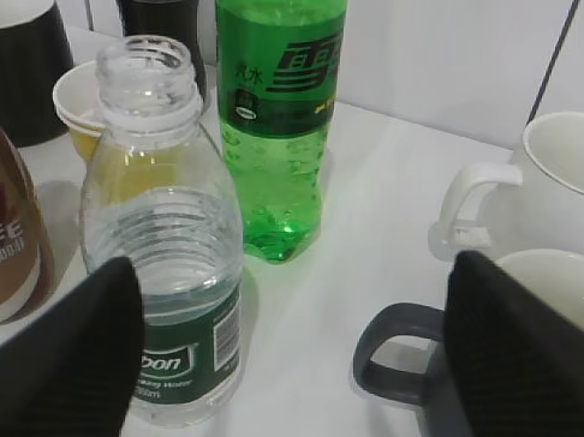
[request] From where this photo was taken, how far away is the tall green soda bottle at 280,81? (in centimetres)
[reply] 25.9cm
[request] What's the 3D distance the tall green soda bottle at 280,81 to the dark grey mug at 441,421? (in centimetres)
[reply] 15.8cm
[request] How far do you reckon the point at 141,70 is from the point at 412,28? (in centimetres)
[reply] 28.5cm
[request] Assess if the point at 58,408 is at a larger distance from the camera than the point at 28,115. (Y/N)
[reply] N
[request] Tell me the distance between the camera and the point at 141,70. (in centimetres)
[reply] 17.7cm
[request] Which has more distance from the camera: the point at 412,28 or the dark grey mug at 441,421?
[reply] the point at 412,28
